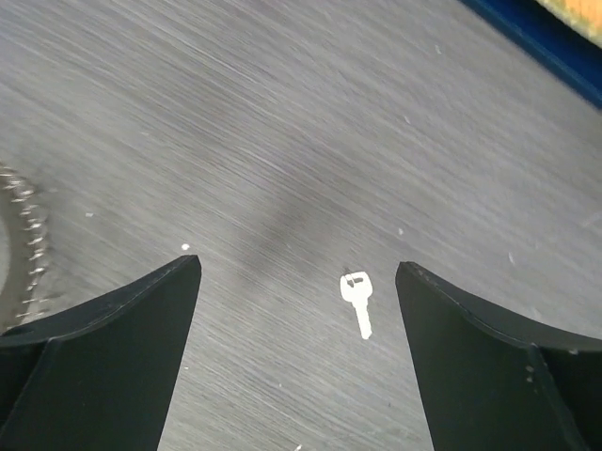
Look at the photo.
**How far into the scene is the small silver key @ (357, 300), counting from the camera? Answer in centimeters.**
29.6 centimeters

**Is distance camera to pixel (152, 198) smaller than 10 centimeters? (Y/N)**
N

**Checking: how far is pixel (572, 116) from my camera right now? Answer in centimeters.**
30.3 centimeters

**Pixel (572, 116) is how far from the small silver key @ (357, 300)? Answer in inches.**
9.3 inches

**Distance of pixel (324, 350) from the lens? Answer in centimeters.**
29.5 centimeters

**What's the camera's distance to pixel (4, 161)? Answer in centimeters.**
28.8 centimeters

